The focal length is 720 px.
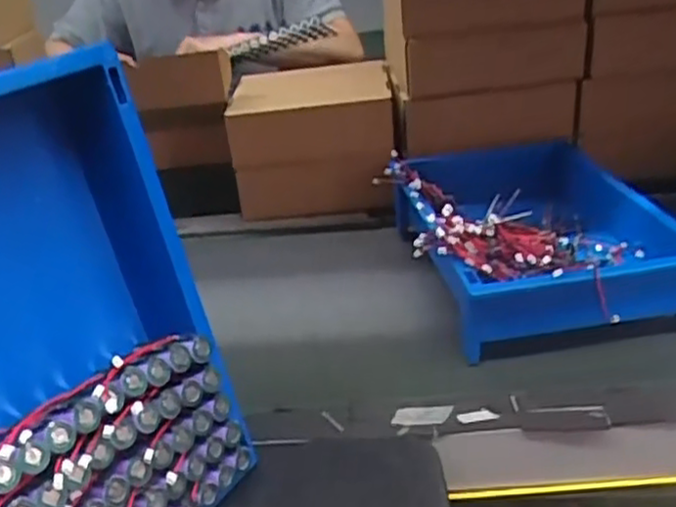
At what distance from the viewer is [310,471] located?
53.3cm

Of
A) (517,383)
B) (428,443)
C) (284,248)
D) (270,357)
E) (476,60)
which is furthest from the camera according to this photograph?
(284,248)

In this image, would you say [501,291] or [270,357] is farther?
[270,357]

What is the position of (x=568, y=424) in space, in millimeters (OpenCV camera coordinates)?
(178, 132, 567)

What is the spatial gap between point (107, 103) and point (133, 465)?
21.9 centimetres

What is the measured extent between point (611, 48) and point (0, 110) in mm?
744

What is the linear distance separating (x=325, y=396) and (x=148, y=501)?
0.712 feet

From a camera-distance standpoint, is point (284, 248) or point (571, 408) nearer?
point (571, 408)

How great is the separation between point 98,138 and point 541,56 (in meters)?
0.688

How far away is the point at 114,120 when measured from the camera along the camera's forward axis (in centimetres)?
43.0

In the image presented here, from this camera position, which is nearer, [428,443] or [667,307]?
[428,443]

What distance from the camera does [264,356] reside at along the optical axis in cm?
68.5

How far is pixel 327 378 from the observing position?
645 mm

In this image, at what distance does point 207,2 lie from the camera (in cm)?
126.9

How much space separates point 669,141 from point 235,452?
69.5cm

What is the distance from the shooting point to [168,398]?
0.452 meters

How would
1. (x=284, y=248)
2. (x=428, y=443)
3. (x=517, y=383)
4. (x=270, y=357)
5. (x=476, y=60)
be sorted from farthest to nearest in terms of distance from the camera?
(x=284, y=248) → (x=476, y=60) → (x=270, y=357) → (x=517, y=383) → (x=428, y=443)

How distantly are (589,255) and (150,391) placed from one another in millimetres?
466

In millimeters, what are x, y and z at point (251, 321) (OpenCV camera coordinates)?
(-88, 69, 736)

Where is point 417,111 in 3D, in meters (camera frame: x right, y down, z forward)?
(0.101, -0.182, 0.931)

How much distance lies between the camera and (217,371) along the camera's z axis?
1.563 ft

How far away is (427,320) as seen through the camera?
2.364 ft

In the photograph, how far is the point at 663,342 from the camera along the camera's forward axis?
65.5 centimetres
